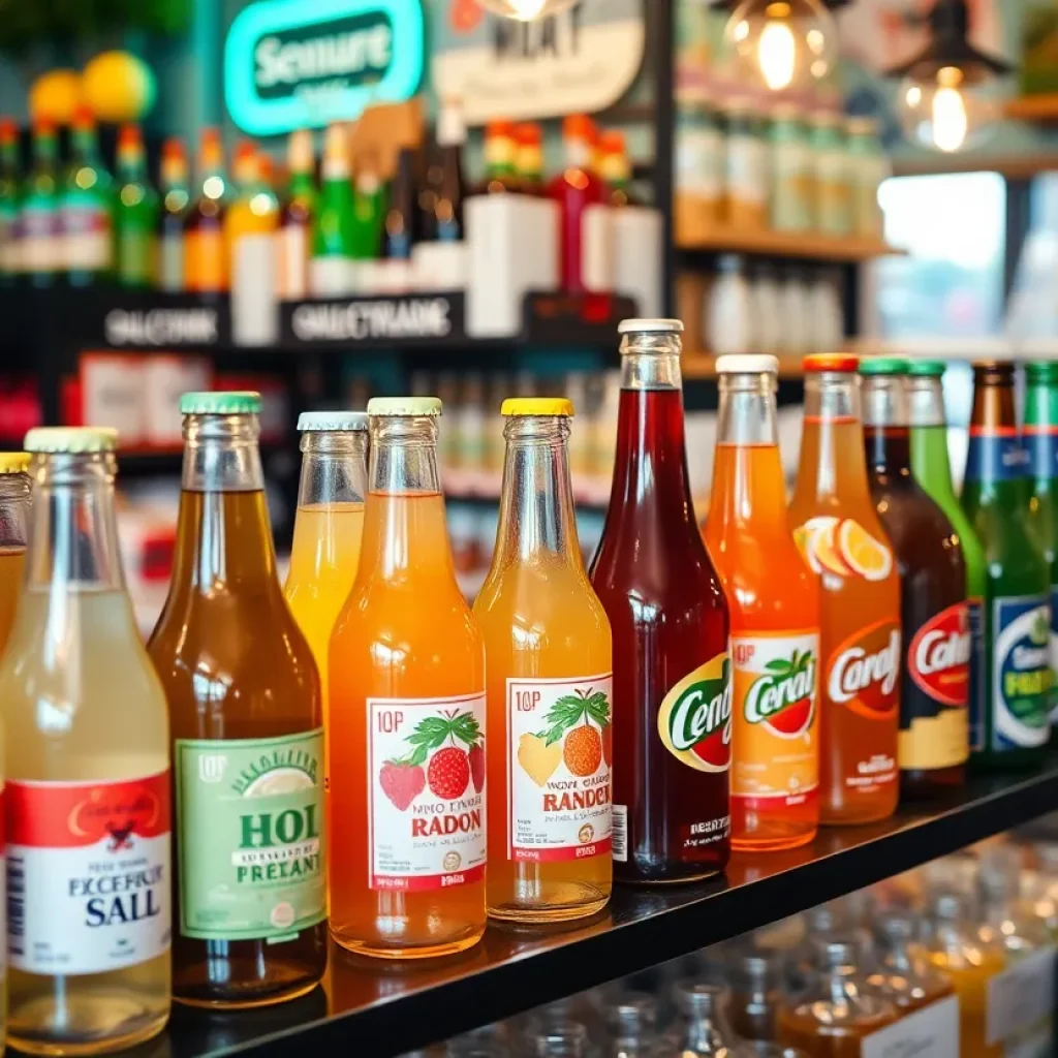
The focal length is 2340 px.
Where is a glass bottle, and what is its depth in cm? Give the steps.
Position in the image: (241, 732)
Endpoints: (216, 393), (258, 1002)
Apparent span = √((258 - 216)² + (1002 - 393)²) = 610 px
Actual span ≈ 23.7 cm
Distance = focal length · actual span / apparent span = 2340 · 23.7 / 610 = 90.9 cm
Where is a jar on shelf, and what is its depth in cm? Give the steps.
Position in the image: (701, 156)
Endpoints: (693, 94), (708, 222)
Apparent span = √((708 - 693)² + (222 - 94)²) = 129 px
Actual span ≈ 15.1 cm
Distance = focal length · actual span / apparent span = 2340 · 15.1 / 129 = 273.9 cm
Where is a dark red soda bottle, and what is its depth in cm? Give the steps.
Position in the image: (663, 632)
Endpoints: (647, 319), (676, 878)
Apparent span = √((676 - 647)² + (878 - 319)²) = 560 px
Actual span ≈ 24.9 cm
Distance = focal length · actual span / apparent span = 2340 · 24.9 / 560 = 104.0 cm
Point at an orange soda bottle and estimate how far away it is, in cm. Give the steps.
Position in the image: (405, 714)
Endpoints: (405, 397), (409, 956)
Apparent span = √((409 - 405)² + (956 - 397)²) = 559 px
Actual span ≈ 22.8 cm
Distance = focal length · actual span / apparent span = 2340 · 22.8 / 559 = 95.4 cm
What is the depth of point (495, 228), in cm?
250.8
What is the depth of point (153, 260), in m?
3.269
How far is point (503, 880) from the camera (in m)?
1.003
